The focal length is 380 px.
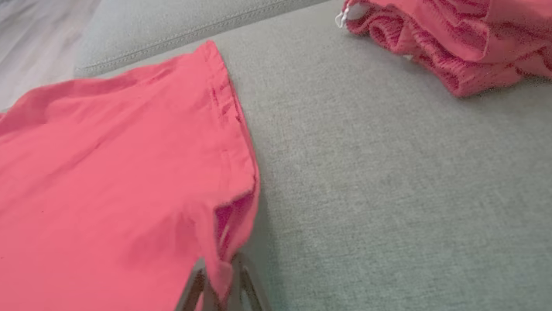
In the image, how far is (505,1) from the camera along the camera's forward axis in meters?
0.217

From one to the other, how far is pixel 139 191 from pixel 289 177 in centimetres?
8.5

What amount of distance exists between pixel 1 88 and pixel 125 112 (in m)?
1.786

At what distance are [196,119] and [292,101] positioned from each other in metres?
0.066

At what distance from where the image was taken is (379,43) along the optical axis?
0.308 m

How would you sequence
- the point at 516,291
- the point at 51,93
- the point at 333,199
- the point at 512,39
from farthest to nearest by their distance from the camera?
1. the point at 51,93
2. the point at 512,39
3. the point at 333,199
4. the point at 516,291

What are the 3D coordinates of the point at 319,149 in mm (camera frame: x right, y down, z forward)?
(24, -3, 232)

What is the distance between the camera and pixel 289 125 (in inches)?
9.96

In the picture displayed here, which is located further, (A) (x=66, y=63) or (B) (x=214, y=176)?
(A) (x=66, y=63)

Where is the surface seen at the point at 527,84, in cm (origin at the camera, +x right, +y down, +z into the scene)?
(14.1, -3.8, 24.7)

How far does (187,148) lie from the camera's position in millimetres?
238

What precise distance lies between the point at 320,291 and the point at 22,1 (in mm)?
3800

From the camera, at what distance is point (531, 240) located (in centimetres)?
17.2

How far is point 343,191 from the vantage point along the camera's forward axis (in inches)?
8.06

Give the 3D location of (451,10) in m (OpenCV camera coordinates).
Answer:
(0.094, -0.077, 0.242)

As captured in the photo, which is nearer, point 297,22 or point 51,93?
point 51,93

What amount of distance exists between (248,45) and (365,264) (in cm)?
25.1

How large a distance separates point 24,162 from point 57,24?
2.333 m

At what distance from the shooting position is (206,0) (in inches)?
23.52

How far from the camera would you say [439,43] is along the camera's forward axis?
0.245 metres

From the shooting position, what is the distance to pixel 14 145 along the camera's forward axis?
0.304m

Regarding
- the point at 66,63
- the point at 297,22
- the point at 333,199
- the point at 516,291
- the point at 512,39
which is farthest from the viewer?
the point at 66,63
